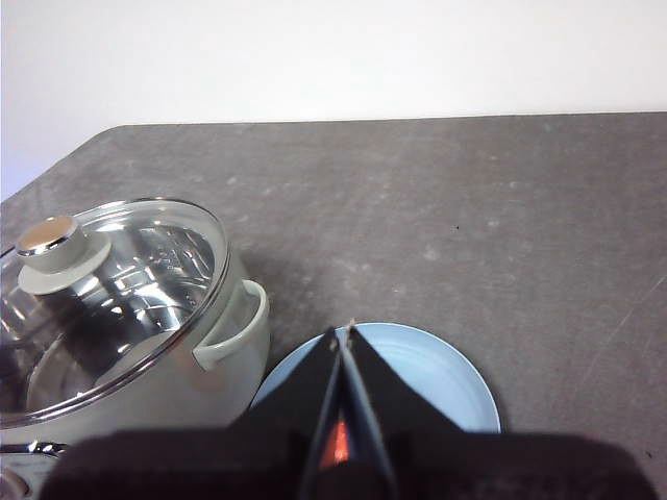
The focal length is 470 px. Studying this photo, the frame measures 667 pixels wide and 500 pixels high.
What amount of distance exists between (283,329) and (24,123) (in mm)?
969

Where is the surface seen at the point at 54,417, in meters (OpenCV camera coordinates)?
(-0.175, 0.103, 0.287)

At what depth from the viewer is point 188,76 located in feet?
2.874

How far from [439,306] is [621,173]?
306 millimetres

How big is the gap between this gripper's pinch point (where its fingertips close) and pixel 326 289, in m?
0.387

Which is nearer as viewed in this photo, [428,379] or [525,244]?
[428,379]

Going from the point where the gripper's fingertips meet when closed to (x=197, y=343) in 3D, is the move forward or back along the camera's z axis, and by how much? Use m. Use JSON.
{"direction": "forward", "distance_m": 0.195}

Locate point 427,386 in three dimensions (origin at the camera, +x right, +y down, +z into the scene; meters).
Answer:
(0.074, 0.119, 0.404)

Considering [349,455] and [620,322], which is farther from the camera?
[620,322]

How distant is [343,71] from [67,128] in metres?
0.674

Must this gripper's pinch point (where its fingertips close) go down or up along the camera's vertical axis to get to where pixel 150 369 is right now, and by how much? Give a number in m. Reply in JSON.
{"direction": "down", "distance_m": 0.053}

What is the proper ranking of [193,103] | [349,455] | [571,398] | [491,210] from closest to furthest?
[349,455]
[571,398]
[491,210]
[193,103]

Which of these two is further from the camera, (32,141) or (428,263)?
(32,141)

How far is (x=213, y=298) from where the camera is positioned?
1.133 feet

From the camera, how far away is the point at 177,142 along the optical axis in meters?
0.890

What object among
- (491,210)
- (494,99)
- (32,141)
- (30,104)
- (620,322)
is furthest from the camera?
(32,141)

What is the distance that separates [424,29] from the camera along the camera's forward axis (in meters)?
0.697

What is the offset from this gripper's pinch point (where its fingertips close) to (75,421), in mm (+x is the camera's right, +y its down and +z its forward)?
(-165, 82, 159)

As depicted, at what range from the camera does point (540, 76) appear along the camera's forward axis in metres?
0.690

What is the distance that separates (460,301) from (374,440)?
408mm

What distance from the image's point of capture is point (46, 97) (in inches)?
39.71

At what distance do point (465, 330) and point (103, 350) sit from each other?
0.346 metres

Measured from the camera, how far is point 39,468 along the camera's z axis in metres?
0.309

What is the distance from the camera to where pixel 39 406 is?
377 millimetres

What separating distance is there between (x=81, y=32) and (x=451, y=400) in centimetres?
92.1

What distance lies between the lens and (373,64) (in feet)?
2.480

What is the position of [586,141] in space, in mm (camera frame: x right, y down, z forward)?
(334, -147, 647)
